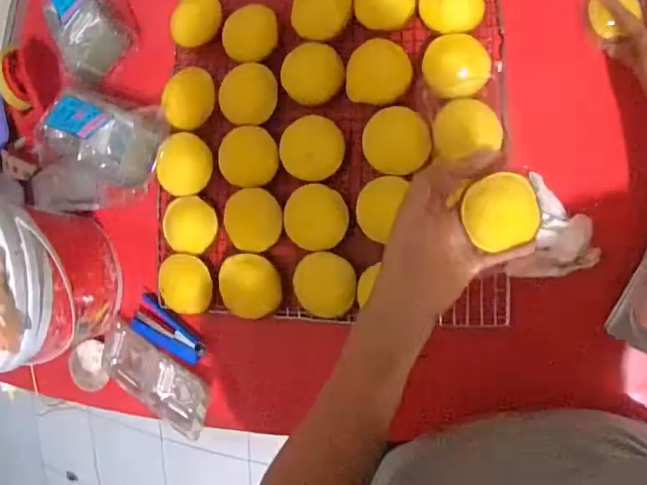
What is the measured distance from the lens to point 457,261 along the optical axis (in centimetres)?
41.0

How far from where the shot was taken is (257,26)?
22.04 inches

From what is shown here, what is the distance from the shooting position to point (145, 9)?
618 mm

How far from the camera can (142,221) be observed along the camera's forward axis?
23.50 inches

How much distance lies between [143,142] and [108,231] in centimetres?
12.3

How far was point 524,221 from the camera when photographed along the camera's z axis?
389 millimetres

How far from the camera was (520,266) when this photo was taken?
476 millimetres

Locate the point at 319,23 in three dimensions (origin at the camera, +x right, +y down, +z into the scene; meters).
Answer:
(-0.012, -0.234, 0.524)

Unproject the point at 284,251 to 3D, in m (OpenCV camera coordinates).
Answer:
(-0.044, 0.010, 0.579)

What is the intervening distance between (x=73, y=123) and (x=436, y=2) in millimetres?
436

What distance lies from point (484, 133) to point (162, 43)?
414mm

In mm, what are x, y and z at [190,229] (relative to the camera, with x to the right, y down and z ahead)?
(-149, -11, 564)

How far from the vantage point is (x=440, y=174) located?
39.7 centimetres

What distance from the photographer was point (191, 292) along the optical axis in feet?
1.874

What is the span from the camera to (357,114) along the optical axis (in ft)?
1.822
